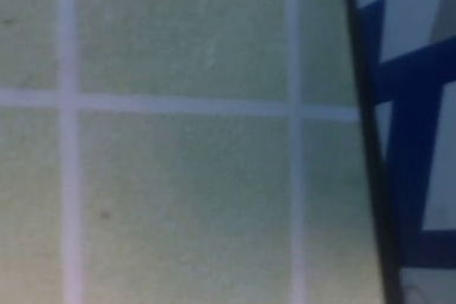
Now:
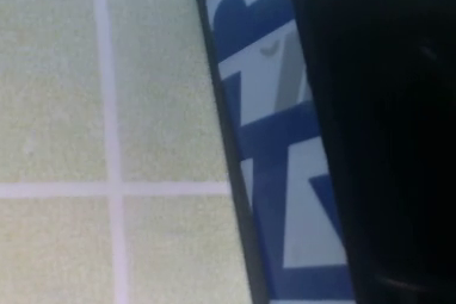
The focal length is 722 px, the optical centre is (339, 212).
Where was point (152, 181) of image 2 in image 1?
[331, 105]
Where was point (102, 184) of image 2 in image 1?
[281, 104]
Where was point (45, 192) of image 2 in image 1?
[226, 110]
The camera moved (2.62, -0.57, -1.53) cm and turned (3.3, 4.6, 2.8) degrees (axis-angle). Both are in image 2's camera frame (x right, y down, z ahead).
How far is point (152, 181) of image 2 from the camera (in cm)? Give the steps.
Match in image 1: (331, 105)
Lens distortion: small
Without the rotation = (331, 105) rotated by (-3.3, -4.6, -2.8) degrees = (269, 149)
Shift in x = 269 - 152 = 117 px
Pixels from centre = 269 - 339 = -70 px
Depth = (focal length × move right - pixels from centre × move ahead) / shift = (722 × 2.62 - (-70) × (-1.53)) / 117 = (1891.64 - 107.1) / 117 = 1784.54 / 117 = 15.3 cm
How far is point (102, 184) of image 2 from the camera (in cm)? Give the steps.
Match in image 1: (281, 104)
Lens distortion: small
Without the rotation = (281, 104) rotated by (-3.3, -4.6, -2.8) degrees = (219, 150)
Shift in x = 219 - 102 = 117 px
Pixels from centre = 219 - 339 = -120 px
Depth = (focal length × move right - pixels from centre × move ahead) / shift = (722 × 2.62 - (-120) × (-1.53)) / 117 = (1891.64 - 183.6) / 117 = 1708.04 / 117 = 14.6 cm
